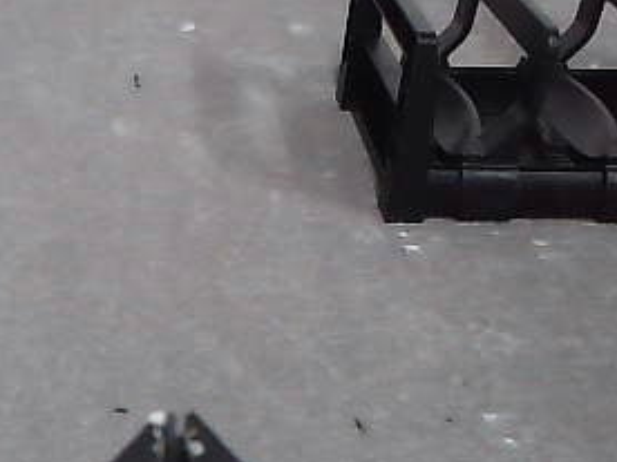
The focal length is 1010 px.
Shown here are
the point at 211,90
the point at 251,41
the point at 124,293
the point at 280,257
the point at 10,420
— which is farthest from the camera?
the point at 251,41

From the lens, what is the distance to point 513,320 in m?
0.36

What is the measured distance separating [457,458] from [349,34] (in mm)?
237

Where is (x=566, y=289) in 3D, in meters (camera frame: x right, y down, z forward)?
(0.092, 0.021, 0.384)

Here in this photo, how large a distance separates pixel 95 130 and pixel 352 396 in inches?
7.63

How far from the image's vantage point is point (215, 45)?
1.775 feet

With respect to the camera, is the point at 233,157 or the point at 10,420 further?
the point at 233,157

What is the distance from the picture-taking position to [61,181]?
404mm

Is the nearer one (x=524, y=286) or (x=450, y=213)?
(x=524, y=286)

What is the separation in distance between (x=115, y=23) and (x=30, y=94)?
104 mm

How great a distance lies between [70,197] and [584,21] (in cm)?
25.4

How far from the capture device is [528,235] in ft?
1.35

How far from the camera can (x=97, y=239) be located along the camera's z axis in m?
0.37

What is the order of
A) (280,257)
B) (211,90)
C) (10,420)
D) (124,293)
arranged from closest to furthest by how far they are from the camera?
(10,420) → (124,293) → (280,257) → (211,90)

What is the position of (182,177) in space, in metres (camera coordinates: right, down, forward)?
(-0.052, -0.022, 0.419)

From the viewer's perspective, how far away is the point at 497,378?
1.096 feet

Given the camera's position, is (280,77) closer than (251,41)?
Yes

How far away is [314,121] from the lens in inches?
18.74

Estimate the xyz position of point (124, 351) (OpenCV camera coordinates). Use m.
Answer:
(-0.059, 0.039, 0.320)

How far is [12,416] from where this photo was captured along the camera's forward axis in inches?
11.36

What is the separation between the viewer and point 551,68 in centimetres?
42.8

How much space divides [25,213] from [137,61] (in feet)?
0.51

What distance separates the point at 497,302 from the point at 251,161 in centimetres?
12.6
